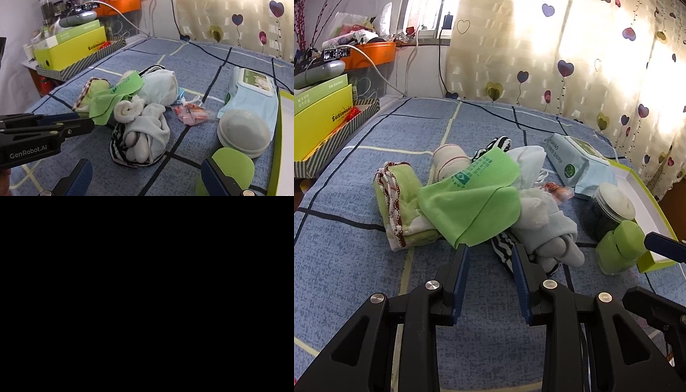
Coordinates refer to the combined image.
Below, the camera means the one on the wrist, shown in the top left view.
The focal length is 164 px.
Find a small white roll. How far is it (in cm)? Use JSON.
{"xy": [126, 109], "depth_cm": 20.2}
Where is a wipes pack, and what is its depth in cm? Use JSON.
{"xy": [253, 82], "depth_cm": 22.0}
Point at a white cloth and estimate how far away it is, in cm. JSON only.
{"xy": [162, 87], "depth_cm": 23.4}
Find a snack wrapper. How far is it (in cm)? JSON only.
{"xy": [190, 112], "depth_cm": 23.9}
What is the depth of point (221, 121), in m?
0.180
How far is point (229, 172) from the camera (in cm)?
13.0
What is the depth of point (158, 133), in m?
0.187
